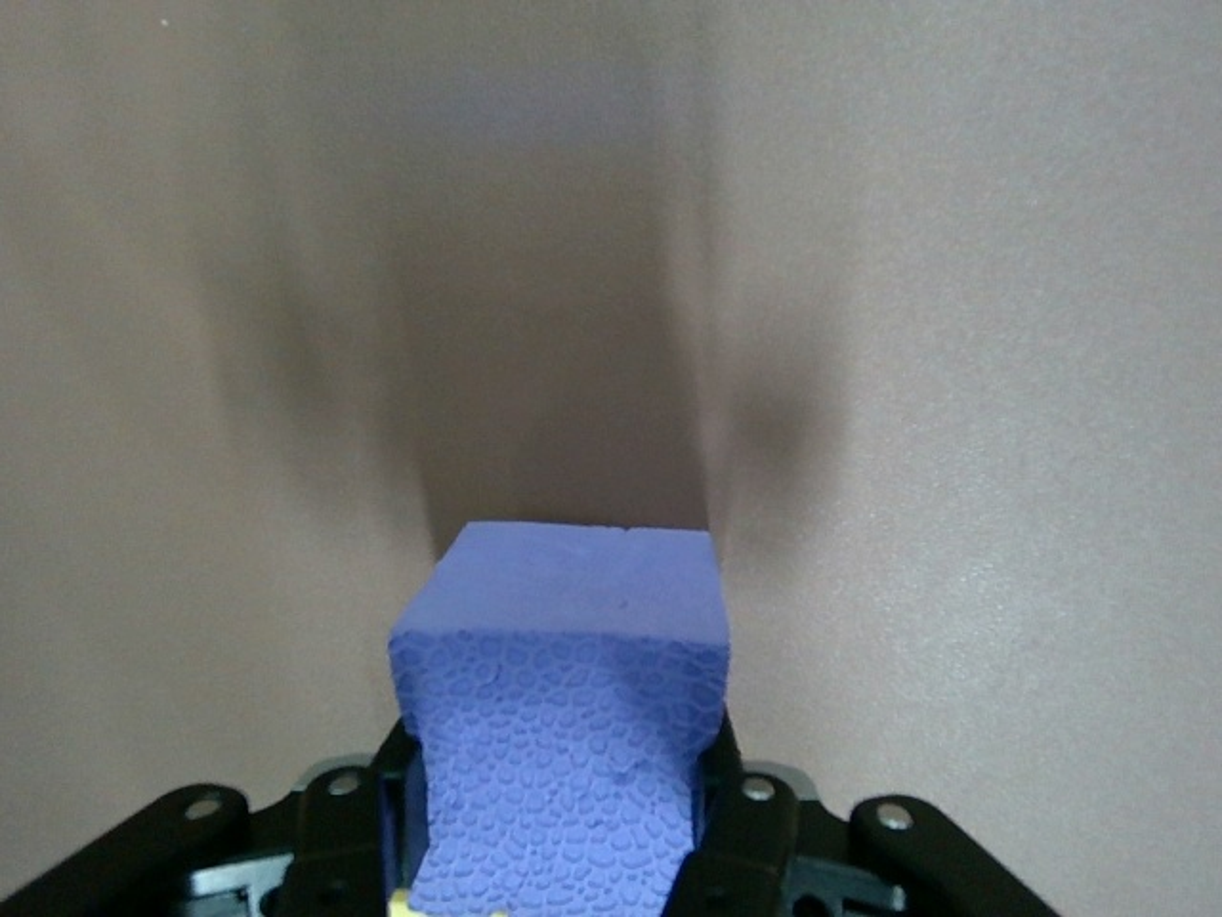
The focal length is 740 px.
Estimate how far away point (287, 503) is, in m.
0.195
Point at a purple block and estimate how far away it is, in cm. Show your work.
Position in the image: (562, 650)
Edges: (405, 720), (720, 720)
Span in pixels = 720 - 405 = 315 px
Physical span ≈ 5.5 cm
Depth = focal length × physical span / span in pixels = 740 × 5.5 / 315 = 12.9 cm
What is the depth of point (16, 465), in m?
0.208
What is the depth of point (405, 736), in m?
0.133
